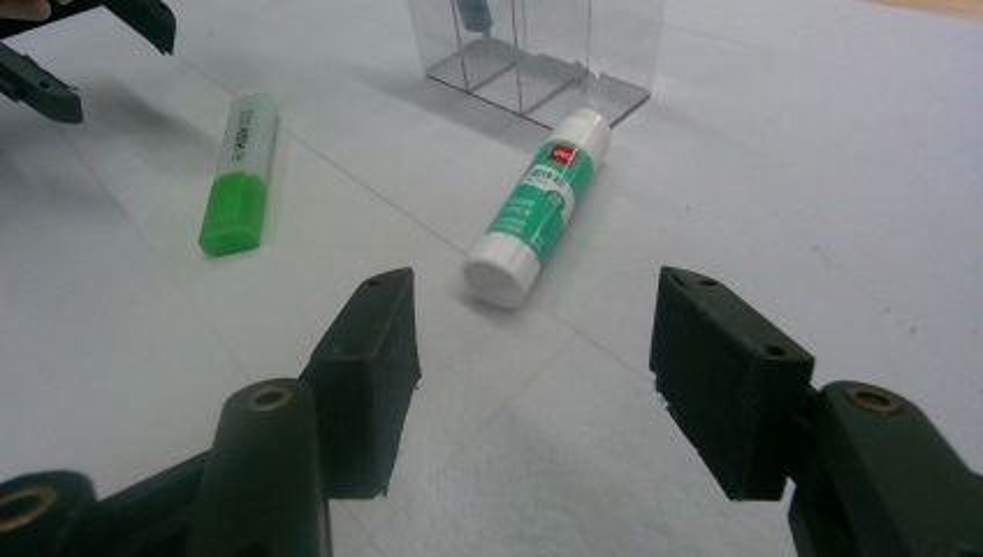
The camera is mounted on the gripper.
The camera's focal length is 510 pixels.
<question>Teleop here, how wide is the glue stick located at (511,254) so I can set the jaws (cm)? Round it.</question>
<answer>2</answer>
